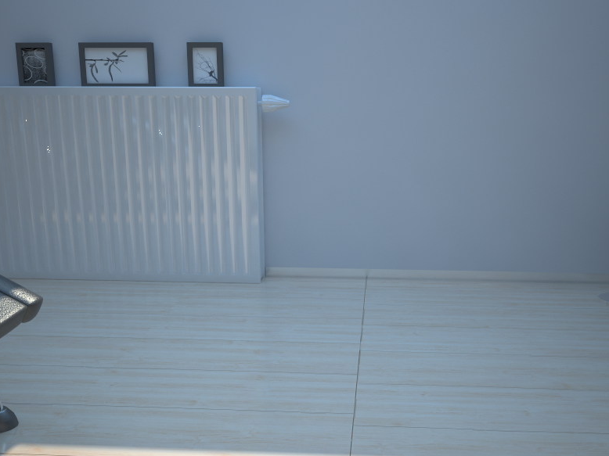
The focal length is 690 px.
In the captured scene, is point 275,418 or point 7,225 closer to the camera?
point 275,418

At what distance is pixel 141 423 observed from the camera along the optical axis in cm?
165

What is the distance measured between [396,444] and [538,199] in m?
1.63

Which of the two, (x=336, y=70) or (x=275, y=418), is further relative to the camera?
(x=336, y=70)

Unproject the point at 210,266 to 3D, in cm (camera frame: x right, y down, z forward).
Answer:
(-39, 16, 291)

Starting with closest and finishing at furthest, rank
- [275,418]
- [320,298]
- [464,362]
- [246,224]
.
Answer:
[275,418]
[464,362]
[320,298]
[246,224]

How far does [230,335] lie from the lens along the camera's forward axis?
227cm

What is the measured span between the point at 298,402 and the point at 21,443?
648 mm

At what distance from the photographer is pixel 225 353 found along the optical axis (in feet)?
6.90

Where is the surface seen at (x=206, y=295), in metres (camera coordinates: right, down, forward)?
(-0.38, 0.26, 2.74)

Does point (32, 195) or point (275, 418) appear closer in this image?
point (275, 418)

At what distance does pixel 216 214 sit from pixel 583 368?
61.1 inches

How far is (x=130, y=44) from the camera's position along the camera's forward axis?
112 inches

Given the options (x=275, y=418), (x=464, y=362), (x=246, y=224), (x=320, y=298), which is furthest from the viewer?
(x=246, y=224)

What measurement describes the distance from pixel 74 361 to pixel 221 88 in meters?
1.23

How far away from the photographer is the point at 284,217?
297 centimetres

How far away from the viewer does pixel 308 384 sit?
1.87 metres

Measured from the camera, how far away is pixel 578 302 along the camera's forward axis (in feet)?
8.50

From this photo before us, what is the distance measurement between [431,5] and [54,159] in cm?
164

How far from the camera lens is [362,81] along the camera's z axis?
9.28ft

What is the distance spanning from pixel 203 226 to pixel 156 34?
80 centimetres

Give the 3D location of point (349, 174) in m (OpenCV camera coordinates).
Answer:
(0.19, -0.22, 2.90)

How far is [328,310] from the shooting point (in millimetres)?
2528
